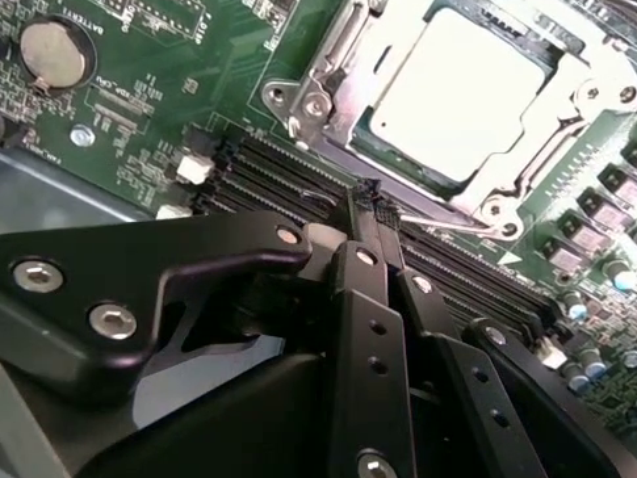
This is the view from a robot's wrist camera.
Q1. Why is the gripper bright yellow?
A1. The gripper isn't yellow; it's black with silver screws.

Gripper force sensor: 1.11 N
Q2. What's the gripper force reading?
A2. 1.11 N

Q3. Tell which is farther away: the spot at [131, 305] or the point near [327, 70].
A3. the point near [327, 70]

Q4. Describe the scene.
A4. A black robotic gripper reaches over a green computer circuit board. A bright square processor sits in a metal socket frame near long black memory slots. A round battery and many small electronic components are also on the board.

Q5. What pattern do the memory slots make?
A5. They form a row of long, dark parallel stripes running diagonally.

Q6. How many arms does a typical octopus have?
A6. Eight arms

